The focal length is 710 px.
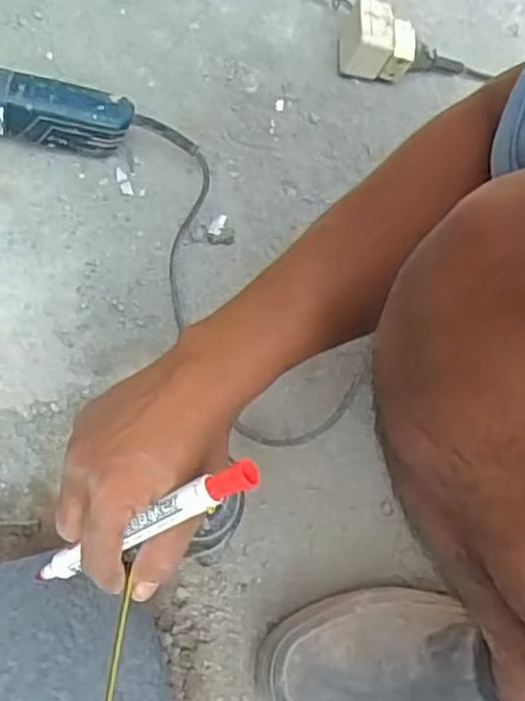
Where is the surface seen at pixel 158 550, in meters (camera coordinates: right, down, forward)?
(-0.055, 0.104, 0.367)

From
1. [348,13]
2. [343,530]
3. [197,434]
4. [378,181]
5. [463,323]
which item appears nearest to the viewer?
[463,323]

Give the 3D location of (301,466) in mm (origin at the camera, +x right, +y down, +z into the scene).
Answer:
(32, 99, 615)

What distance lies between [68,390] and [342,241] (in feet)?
1.041

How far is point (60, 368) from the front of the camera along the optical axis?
612mm

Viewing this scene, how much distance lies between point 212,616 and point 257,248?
0.354 metres

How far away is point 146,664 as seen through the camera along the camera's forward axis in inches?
17.87

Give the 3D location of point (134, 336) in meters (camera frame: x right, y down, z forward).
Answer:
(-0.117, -0.013, 0.638)

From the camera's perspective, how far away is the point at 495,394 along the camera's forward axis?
0.216 meters

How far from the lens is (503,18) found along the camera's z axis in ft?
2.934

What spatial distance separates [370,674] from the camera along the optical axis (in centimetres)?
51.3

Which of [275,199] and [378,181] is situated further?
[275,199]

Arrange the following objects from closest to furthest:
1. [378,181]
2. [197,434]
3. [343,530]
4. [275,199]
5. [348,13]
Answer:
[197,434]
[378,181]
[343,530]
[275,199]
[348,13]

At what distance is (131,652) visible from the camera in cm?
45.4

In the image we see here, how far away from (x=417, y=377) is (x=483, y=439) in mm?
27

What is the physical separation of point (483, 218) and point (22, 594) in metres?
0.385

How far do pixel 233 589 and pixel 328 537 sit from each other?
0.301ft

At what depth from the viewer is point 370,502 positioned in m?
0.620

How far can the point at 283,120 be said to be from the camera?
0.788m

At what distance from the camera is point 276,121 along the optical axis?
786 mm

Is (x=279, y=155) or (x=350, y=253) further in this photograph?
(x=279, y=155)

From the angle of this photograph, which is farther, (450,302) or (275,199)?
(275,199)

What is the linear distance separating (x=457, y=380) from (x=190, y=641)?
40.7 cm
